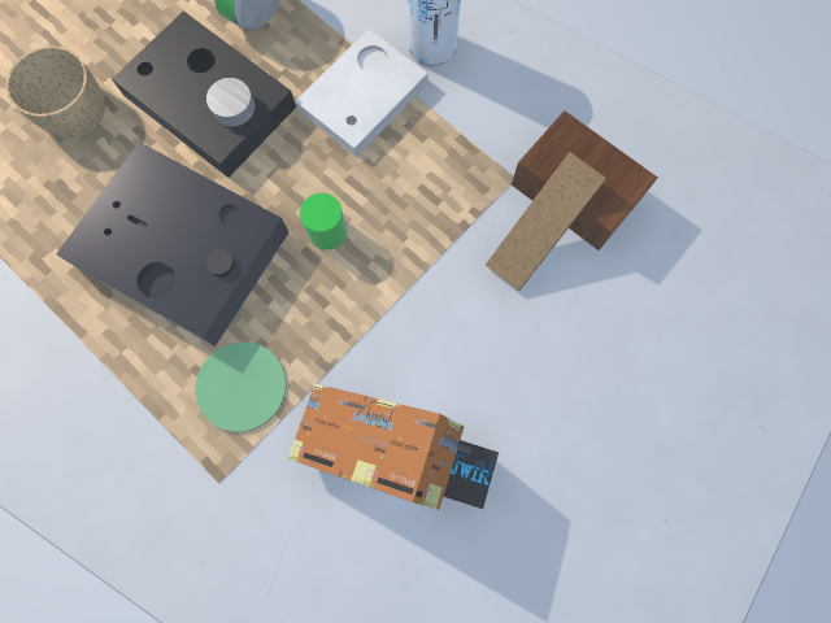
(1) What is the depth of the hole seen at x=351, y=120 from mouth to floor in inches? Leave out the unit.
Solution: 0.5
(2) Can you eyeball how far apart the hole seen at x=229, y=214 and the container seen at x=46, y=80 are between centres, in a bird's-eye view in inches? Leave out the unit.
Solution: 9.3
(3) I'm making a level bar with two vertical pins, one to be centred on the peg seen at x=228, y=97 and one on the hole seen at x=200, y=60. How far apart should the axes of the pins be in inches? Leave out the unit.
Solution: 2.6
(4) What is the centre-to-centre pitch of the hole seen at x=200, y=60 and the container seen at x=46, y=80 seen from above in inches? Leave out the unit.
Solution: 5.9
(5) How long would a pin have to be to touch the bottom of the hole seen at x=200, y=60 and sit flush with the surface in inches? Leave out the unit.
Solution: 0.9
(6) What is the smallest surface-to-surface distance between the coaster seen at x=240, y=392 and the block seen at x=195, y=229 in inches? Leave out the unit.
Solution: 0.2
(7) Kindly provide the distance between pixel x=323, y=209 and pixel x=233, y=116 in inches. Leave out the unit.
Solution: 5.4
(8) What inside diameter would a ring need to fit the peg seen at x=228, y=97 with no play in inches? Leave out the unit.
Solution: 1.7
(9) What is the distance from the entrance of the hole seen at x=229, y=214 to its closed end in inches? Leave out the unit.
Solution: 0.2
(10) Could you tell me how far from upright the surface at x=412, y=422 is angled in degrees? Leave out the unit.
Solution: 57
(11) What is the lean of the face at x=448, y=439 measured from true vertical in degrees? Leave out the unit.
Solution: 33
